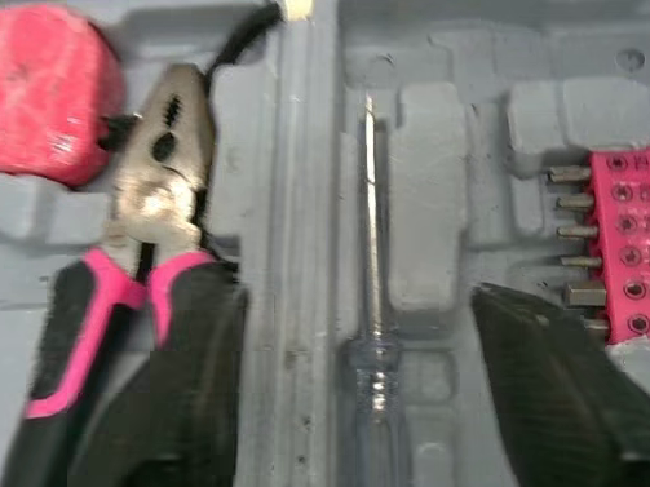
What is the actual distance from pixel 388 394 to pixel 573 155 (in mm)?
74

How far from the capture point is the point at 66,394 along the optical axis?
11.8 centimetres

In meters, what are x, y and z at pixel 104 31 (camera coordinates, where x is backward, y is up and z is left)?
(-0.157, 0.066, 0.069)

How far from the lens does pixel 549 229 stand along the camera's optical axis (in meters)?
0.126

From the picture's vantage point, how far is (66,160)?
0.140m

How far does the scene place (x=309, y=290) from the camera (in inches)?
4.64

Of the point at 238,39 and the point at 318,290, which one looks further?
the point at 238,39

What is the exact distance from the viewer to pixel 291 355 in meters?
0.114

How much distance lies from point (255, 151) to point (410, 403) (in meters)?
0.074

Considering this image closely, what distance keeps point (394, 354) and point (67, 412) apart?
78mm

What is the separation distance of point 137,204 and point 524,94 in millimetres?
105

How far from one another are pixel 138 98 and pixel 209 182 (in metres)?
0.045

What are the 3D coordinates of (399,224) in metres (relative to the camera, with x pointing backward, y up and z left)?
(-0.125, 0.005, -0.018)

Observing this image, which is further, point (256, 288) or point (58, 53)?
point (58, 53)

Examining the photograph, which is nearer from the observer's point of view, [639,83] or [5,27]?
[639,83]

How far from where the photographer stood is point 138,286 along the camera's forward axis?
128mm

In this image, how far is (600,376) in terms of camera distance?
6.8 centimetres

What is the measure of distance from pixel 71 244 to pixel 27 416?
0.045 meters

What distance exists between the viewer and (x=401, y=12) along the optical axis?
149 mm

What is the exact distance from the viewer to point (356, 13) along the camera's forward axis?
14.9 cm

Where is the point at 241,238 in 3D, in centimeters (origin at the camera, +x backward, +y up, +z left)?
(-13.0, 0.1, 2.1)
